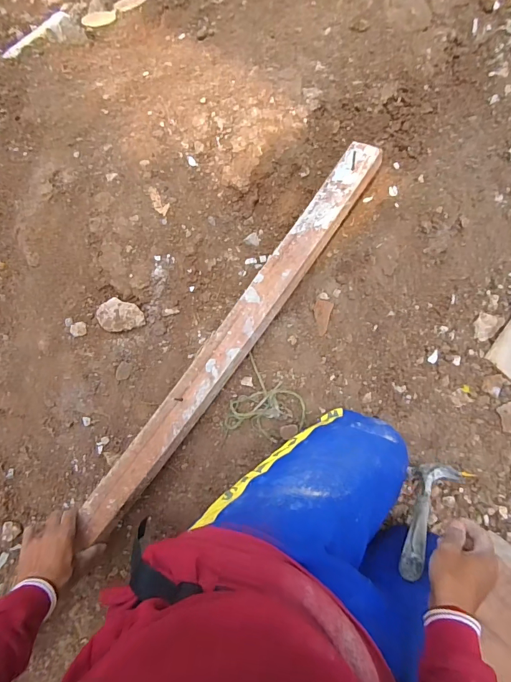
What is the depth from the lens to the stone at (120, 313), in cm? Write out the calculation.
Edges: (94, 315), (144, 315)
Real size across the view ~ 8.7 cm
Size in pixels = 144 - 94 = 50 px
Focal length ~ 390 px
Depth = focal length * real size / size in pixels = 390 * 8.7 / 50 = 67.9 cm
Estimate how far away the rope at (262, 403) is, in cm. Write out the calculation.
Edges: (255, 361), (226, 429)
Real size across the view ~ 13.2 cm
Size in pixels = sqrt((255 - 226)**2 + (429 - 361)**2) = 74 px
Depth = focal length * real size / size in pixels = 390 * 13.2 / 74 = 69.6 cm
